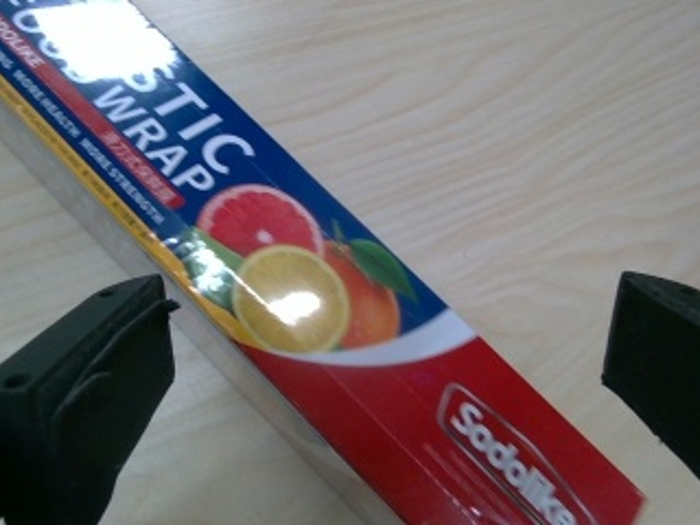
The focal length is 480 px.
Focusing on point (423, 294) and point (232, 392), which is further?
point (232, 392)

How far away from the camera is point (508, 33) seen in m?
0.265

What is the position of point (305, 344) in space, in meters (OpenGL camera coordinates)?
(-0.011, -0.021, -0.120)

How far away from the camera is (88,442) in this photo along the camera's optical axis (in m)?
0.064

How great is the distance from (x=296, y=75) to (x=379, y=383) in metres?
0.155

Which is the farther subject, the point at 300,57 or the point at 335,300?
the point at 300,57

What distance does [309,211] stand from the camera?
0.441 ft

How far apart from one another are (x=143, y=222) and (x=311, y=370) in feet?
0.190

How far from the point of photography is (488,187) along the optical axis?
0.222m

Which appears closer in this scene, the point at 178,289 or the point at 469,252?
the point at 178,289

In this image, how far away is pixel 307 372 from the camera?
117mm

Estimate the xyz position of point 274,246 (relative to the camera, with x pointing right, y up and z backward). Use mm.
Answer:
(-20, 4, -127)

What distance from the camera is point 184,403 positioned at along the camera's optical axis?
157 millimetres

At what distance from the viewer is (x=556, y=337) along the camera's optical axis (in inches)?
7.92

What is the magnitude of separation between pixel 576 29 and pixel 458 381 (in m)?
0.254

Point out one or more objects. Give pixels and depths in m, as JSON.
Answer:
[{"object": "plastic wrap box", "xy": [316, 287], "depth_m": 0.126}]

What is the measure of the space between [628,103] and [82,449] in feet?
1.000

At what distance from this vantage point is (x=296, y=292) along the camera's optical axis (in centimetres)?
12.4
